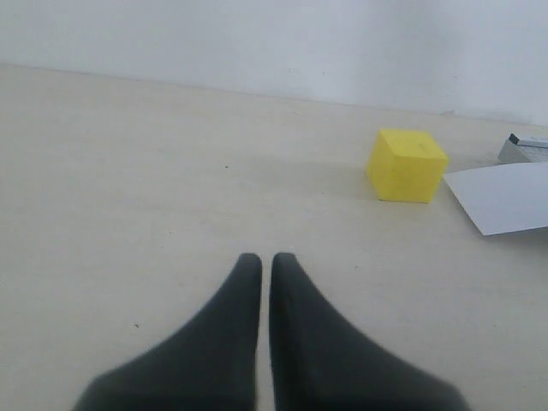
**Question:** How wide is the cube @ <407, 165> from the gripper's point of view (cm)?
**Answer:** Roughly 8.8 cm.

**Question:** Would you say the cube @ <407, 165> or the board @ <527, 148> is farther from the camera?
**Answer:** the board

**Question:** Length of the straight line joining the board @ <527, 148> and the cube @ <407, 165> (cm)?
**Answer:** ~22.1 cm

